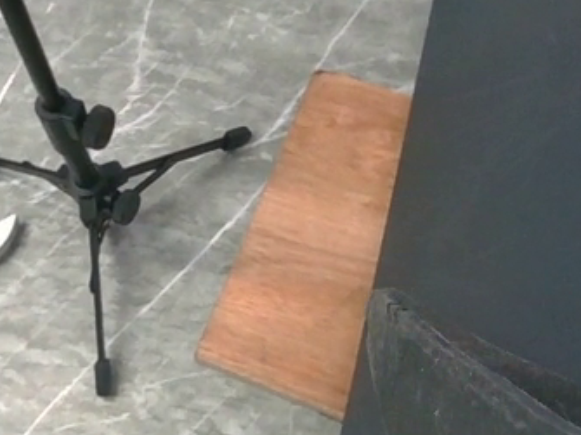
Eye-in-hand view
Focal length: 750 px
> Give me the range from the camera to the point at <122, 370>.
0.460 metres
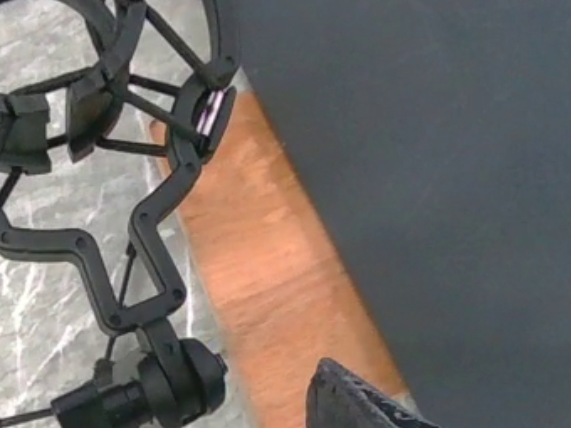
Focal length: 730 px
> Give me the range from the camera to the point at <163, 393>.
0.142 metres
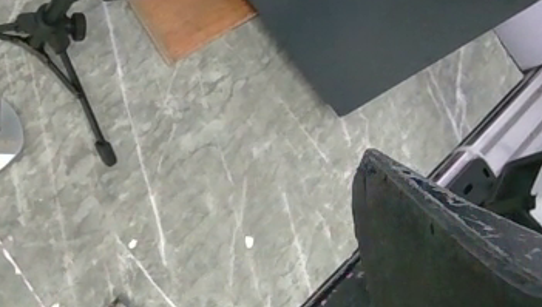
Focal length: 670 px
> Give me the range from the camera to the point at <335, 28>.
0.590 metres
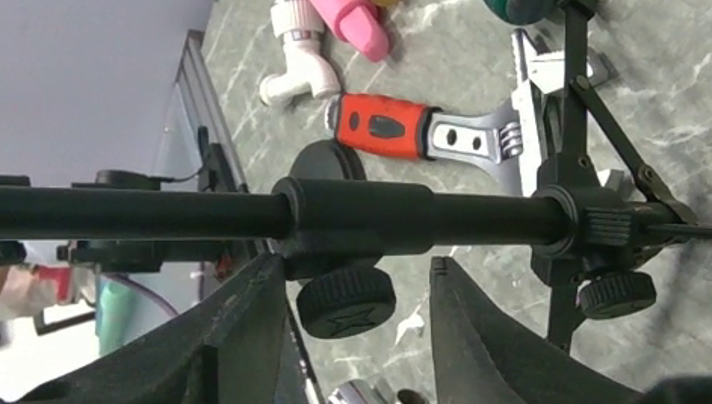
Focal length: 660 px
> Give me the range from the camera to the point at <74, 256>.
0.534 metres
